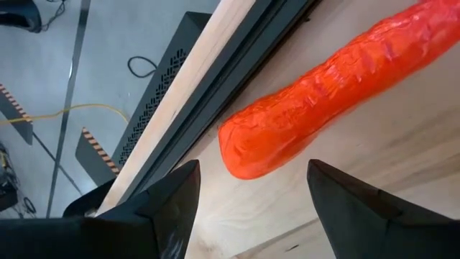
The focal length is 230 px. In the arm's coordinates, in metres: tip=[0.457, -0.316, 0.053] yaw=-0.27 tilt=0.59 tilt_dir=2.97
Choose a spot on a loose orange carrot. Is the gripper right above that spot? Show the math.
Loose orange carrot: at (338, 93)
Where the gripper would land: (266, 157)
Error right in the image ≈ 0.027 m
Error up in the image ≈ 0.035 m
Image right, in the arm's axes = (cos(yaw), sin(yaw)) = (cos(-0.27), sin(-0.27)) = (0.964, -0.267)
Image up, in the arm's axes = (-sin(yaw), cos(yaw)) = (0.267, 0.964)
Move = error right × image right + error up × image up = 0.027 × (0.964, -0.267) + 0.035 × (0.267, 0.964) = (0.035, 0.027) m
Goal = tip + move = (0.457, -0.316) + (0.035, 0.027) = (0.492, -0.289) m
Distance to move = √(0.035² + 0.027²) = 0.044 m
Lined up (within 0.02 m)? 0.044 ≥ 0.02, so no
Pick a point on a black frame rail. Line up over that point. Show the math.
Black frame rail: at (215, 108)
Where the gripper would land: (266, 157)
Error right in the image ≈ -0.044 m
Error up in the image ≈ 0.014 m
Image right, in the arm's axes = (cos(yaw), sin(yaw)) = (cos(-0.27), sin(-0.27)) = (0.964, -0.267)
Image up, in the arm's axes = (-sin(yaw), cos(yaw)) = (0.267, 0.964)
Move = error right × image right + error up × image up = -0.044 × (0.964, -0.267) + 0.014 × (0.267, 0.964) = (-0.039, 0.025) m
Goal = tip + move = (0.457, -0.316) + (-0.039, 0.025) = (0.418, -0.291) m
Distance to move = √((-0.039)² + 0.025²) = 0.046 m
Lined up before moving (within 0.02 m)? 0.046 ≥ 0.02, so no
